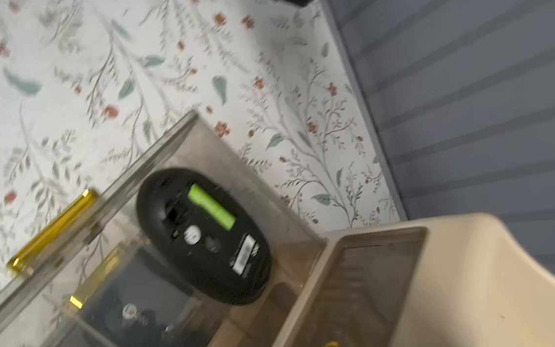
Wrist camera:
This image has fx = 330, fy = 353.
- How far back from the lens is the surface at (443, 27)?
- 0.443m
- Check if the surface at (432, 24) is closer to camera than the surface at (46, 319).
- No
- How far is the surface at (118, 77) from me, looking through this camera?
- 0.319m
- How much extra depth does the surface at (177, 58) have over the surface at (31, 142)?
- 0.087m
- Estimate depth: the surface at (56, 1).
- 0.304m
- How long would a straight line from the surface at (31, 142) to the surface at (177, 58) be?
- 0.155m
